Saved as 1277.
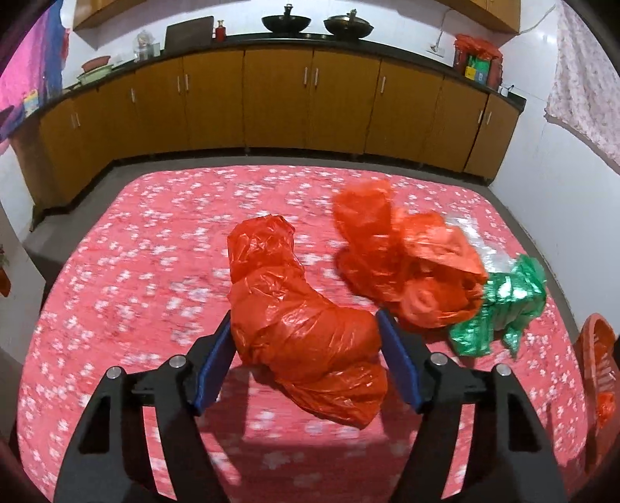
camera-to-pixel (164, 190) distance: 0.25 m
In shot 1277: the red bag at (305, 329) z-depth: 0.09 m
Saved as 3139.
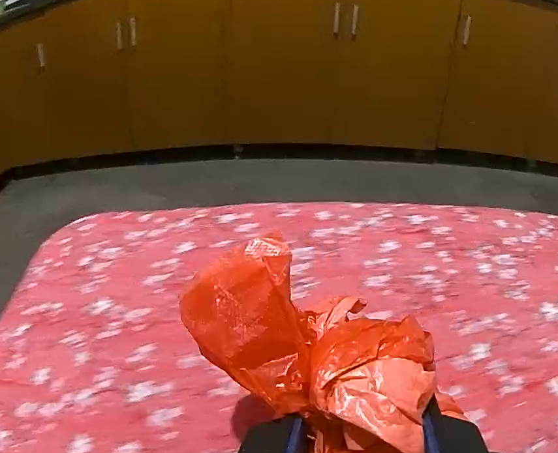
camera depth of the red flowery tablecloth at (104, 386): 0.17 m
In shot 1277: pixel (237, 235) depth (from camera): 0.12 m
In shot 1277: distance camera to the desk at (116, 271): 0.16 m
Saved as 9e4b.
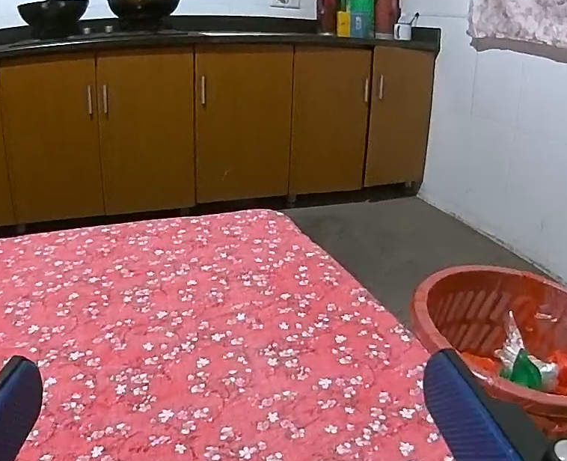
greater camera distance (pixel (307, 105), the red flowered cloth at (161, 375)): pixel (307, 105)
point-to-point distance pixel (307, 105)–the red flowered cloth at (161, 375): 1.69 m
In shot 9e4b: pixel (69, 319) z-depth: 0.42 m
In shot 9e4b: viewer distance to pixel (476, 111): 1.87 m
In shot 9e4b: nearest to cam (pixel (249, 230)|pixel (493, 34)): pixel (249, 230)
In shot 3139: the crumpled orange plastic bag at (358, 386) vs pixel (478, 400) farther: pixel (478, 400)
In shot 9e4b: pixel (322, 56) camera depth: 1.85 m
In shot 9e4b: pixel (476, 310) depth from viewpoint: 0.58 m
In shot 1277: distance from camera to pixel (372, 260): 0.14 m
